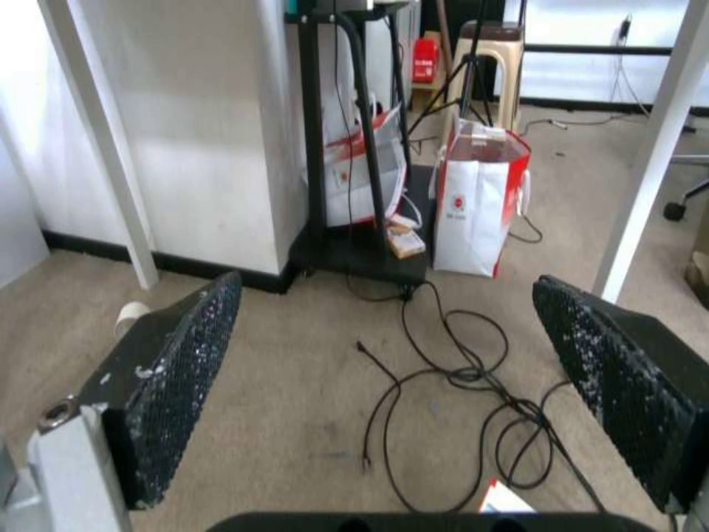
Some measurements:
<question>How far does the spot at pixel <252, 362> lie from the point of view of this shot?</question>
<answer>Around 0.88 meters.</answer>
<question>What is the depth value of the spot at pixel <445, 481>?</question>
<answer>Roughly 0.68 meters.</answer>
<question>Which of the spot at pixel <498, 265> and the spot at pixel <284, 403> is the camera farther from?</question>
<answer>The spot at pixel <498, 265>.</answer>
<question>The spot at pixel <252, 362> and the spot at pixel <161, 201>: distance?</question>
<answer>Around 0.48 meters.</answer>
<question>Estimate how far from the lens the spot at pixel <412, 145> is.</question>
<answer>About 2.00 meters from the camera.</answer>
<question>Now find how far the spot at pixel <284, 403> is from the spot at pixel <412, 145>.</question>
<answer>About 1.48 meters, straight-line.</answer>
